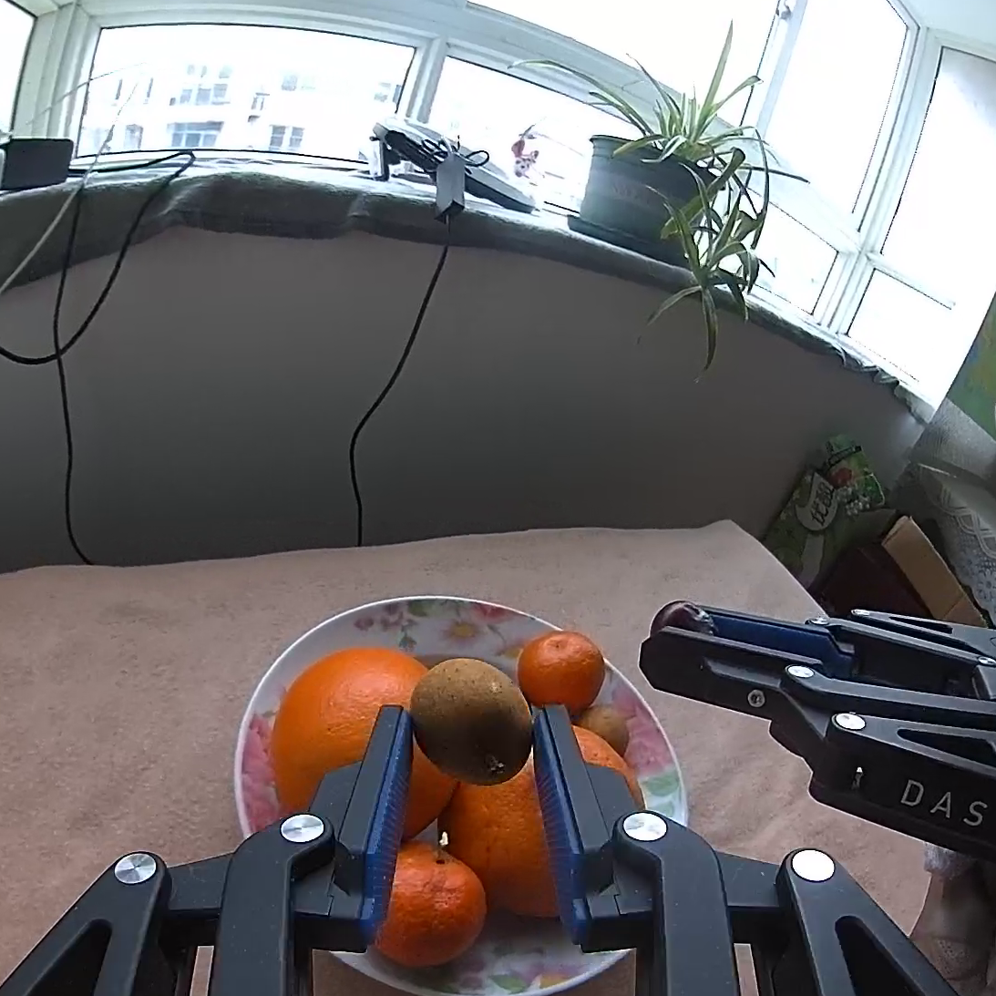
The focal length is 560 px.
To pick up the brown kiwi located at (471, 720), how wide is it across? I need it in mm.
25 mm
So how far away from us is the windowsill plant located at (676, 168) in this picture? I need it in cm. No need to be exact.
36 cm
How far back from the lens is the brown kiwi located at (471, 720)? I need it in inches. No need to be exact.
4 in
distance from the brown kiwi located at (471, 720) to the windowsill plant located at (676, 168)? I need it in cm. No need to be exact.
49 cm
